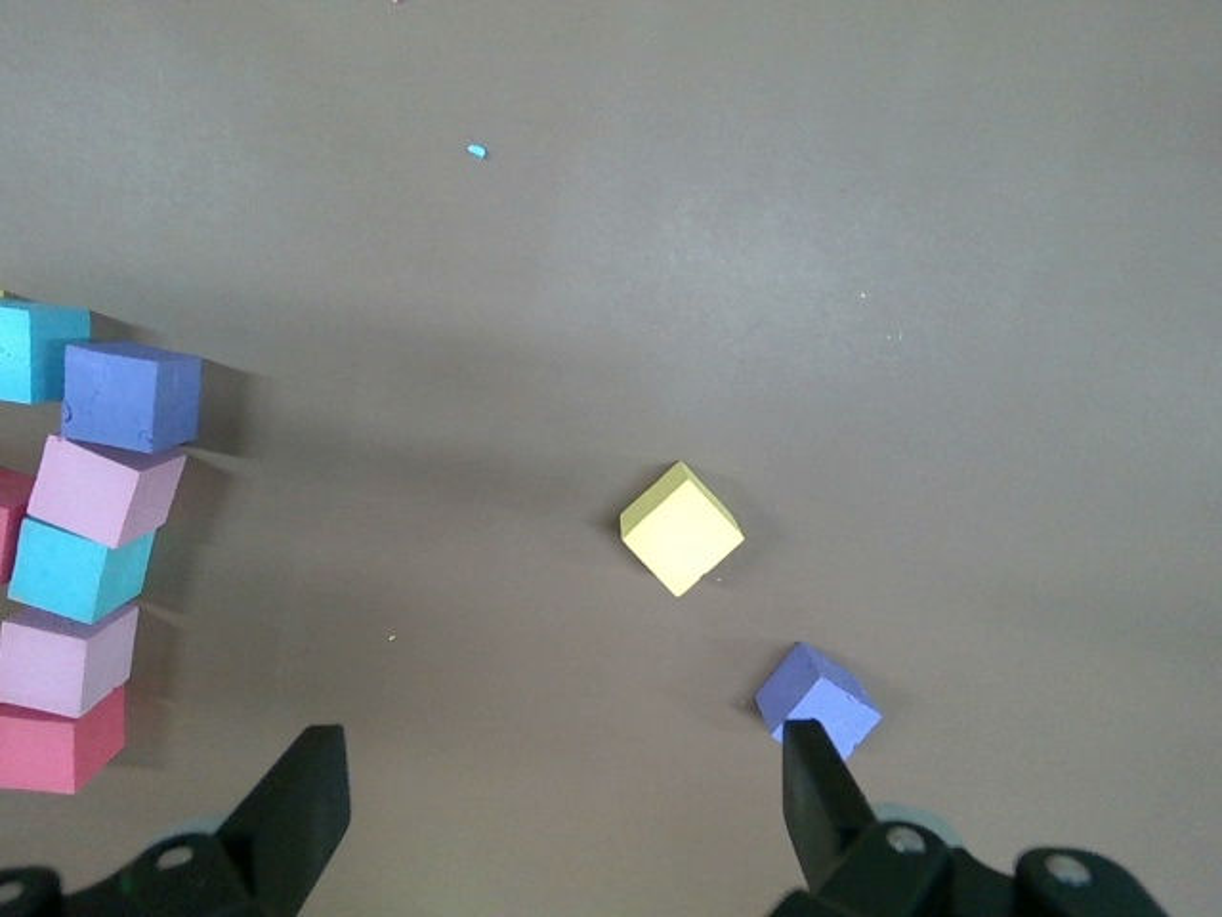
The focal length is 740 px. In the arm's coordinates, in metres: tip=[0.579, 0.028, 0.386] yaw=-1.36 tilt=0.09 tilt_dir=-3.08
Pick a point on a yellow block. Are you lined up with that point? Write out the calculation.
Yellow block: pixel (676, 526)
Going straight down, the gripper lands at: (601, 435)
Error right in the picture ~ 0.051 m
Error up in the picture ~ -0.053 m
Picture right, in the arm's axes = (cos(yaw), sin(yaw)) = (cos(-1.36), sin(-1.36)) = (0.209, -0.978)
Picture up, in the arm's axes = (-sin(yaw), cos(yaw)) = (0.978, 0.209)
Move = error right * picture right + error up * picture up = 0.051 * (0.209, -0.978) + (-0.053) * (0.978, 0.209) = (-0.041, -0.061) m
Goal = tip + move = (0.579, 0.028) + (-0.041, -0.061) = (0.538, -0.033) m
Distance to move = sqrt((-0.041)**2 + (-0.061)**2) = 0.073 m
Lined up (within 0.02 m)? 0.073 >= 0.02, so no
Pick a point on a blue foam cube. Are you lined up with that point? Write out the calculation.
Blue foam cube: pixel (808, 686)
Going straight down, the gripper lands at: (601, 435)
Error right in the picture ~ 0.148 m
Error up in the picture ~ -0.178 m
Picture right, in the arm's axes = (cos(yaw), sin(yaw)) = (cos(-1.36), sin(-1.36)) = (0.209, -0.978)
Picture up, in the arm's axes = (-sin(yaw), cos(yaw)) = (0.978, 0.209)
Move = error right * picture right + error up * picture up = 0.148 * (0.209, -0.978) + (-0.178) * (0.978, 0.209) = (-0.143, -0.182) m
Goal = tip + move = (0.579, 0.028) + (-0.143, -0.182) = (0.436, -0.154) m
Distance to move = sqrt((-0.143)**2 + (-0.182)**2) = 0.231 m
Lined up (within 0.02 m)? 0.231 >= 0.02, so no
